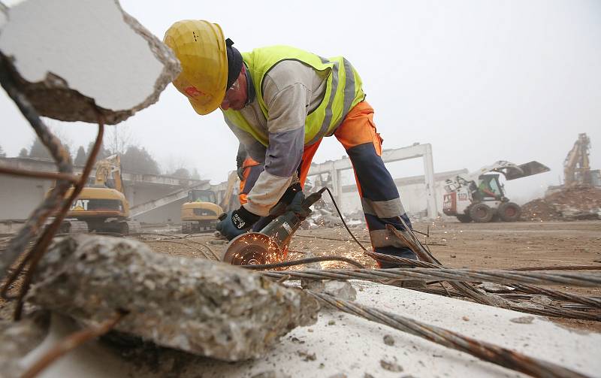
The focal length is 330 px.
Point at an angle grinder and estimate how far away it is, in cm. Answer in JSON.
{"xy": [268, 237], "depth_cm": 119.0}
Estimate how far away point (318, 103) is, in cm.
124.7
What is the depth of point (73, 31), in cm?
51.6
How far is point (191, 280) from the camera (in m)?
0.478
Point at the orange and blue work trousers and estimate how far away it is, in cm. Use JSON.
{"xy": [366, 180], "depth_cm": 128.6}
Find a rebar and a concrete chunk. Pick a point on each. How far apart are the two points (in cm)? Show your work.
Rebar: pixel (57, 220), depth ≈ 49.7 cm
Concrete chunk: pixel (170, 296), depth ≈ 46.8 cm
Difference across the image ≈ 20.9 cm
Depth difference = 49.7 - 46.8 = 2.9 cm
Total distance = √(difference across the image² + depth difference²) = √(20.9² + 2.9²) = 21.1 cm
